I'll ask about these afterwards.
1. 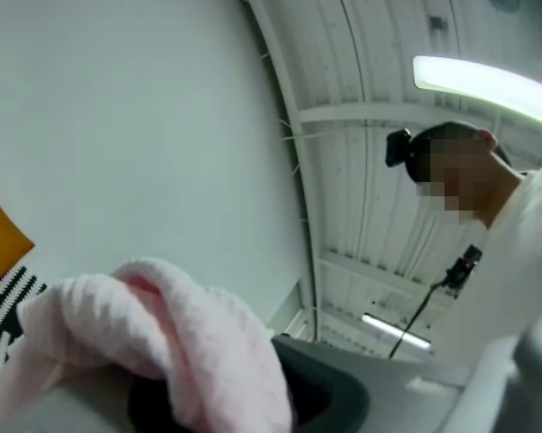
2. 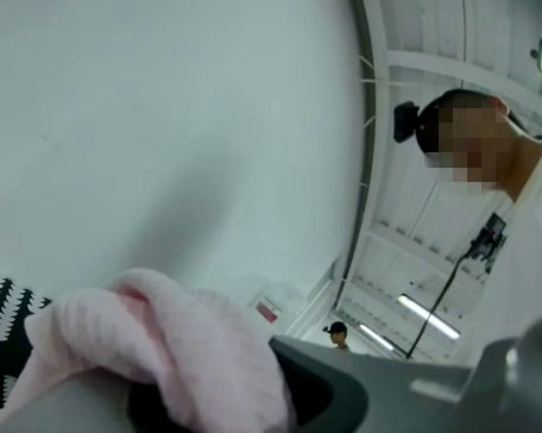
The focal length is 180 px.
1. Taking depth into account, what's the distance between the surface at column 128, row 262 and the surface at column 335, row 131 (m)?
1.39
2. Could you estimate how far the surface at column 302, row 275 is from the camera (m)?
1.82
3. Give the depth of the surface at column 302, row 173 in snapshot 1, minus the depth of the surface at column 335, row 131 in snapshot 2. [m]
0.79
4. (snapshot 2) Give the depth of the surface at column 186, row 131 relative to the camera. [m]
0.51
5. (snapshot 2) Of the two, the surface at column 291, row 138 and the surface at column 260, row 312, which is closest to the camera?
surface at column 291, row 138
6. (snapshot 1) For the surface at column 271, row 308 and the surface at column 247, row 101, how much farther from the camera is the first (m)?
1.01
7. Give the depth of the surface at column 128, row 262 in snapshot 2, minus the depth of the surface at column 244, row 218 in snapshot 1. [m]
-1.12
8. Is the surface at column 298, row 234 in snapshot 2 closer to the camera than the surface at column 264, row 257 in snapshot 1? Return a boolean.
True
